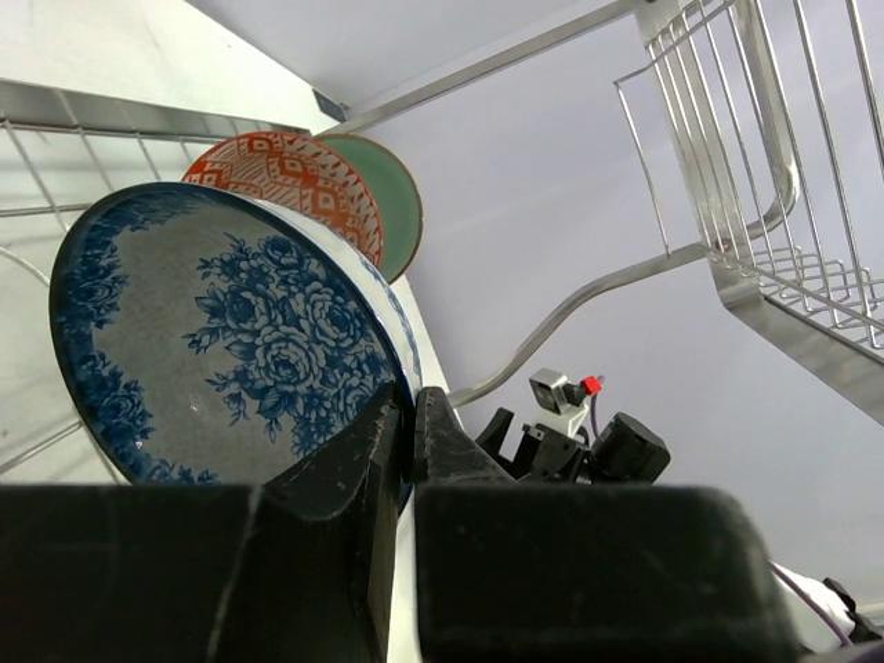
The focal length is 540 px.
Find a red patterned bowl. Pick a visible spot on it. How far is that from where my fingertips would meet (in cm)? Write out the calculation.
Where the fingertips would meet: at (412, 397), depth ≈ 14.9 cm
Red patterned bowl: at (274, 166), depth ≈ 33.0 cm
Ahead = object depth - fingertip depth = 33.0 - 14.9 = 18.1 cm
Right of the fingertips ≈ -9.1 cm
Down from the fingertips ≈ -12.1 cm
Distance = √(ahead² + right² + down²) = √(18.1² + (-9.1)² + (-12.1)²) = 23.6 cm
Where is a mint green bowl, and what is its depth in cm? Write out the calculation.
Pixel: (384, 173)
Opposite edges: (354, 136), (412, 258)
Apparent size = √((412 - 354)² + (258 - 136)²) = 135 px
True size ≈ 9.8 cm
Depth = focal length · true size / apparent size = 540 · 9.8 / 135 = 39.2 cm
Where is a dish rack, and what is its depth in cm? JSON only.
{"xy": [72, 145], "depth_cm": 30.4}
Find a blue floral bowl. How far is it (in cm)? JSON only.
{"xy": [225, 332], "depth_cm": 17.3}
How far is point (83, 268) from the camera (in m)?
0.15
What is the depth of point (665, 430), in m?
0.87
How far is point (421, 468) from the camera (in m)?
0.09
